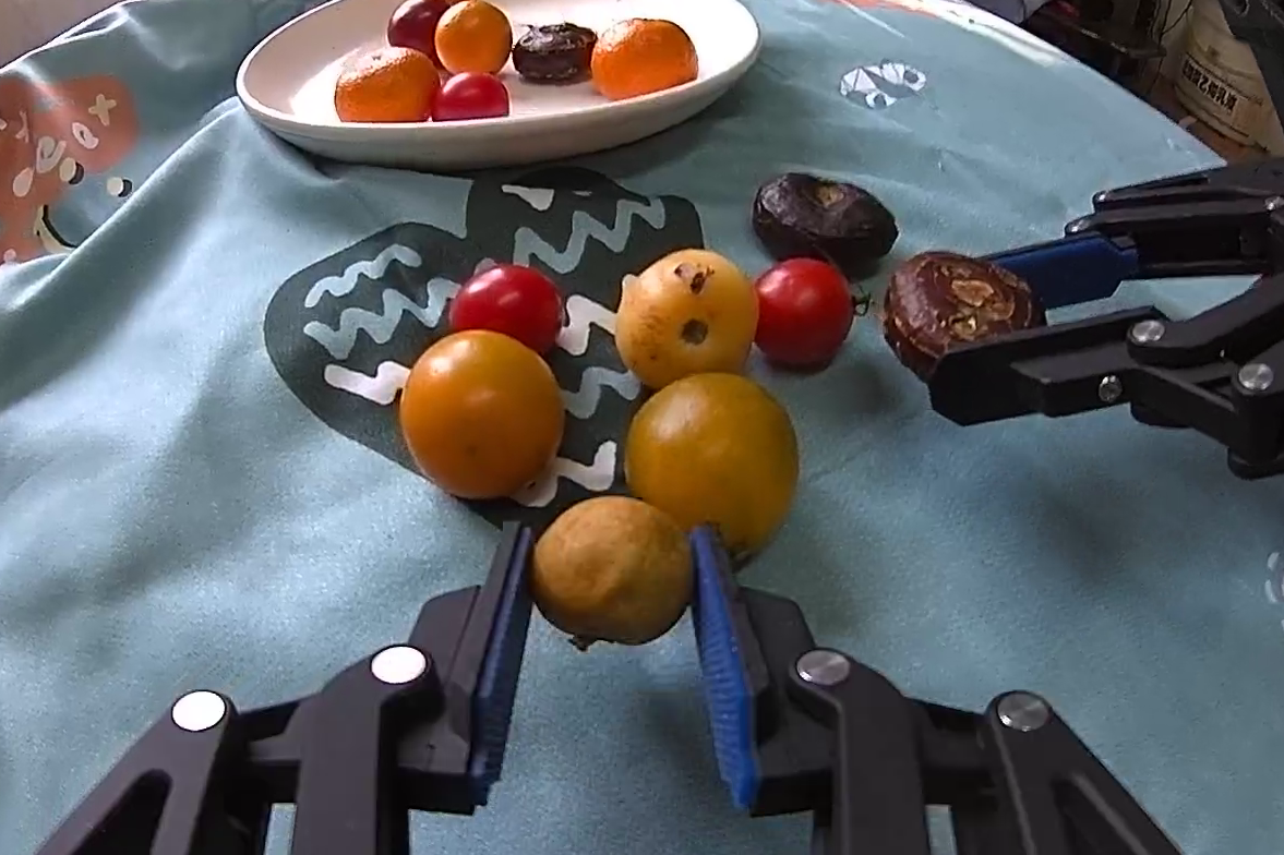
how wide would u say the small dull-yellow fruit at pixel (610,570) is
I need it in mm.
About 27 millimetres.
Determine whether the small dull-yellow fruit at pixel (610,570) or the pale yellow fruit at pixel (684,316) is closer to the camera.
The closer one is the small dull-yellow fruit.
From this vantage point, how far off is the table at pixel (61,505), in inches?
Maybe 5.5 inches.
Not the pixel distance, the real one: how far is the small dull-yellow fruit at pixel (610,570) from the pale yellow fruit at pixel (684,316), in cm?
Just about 7.6 centimetres.
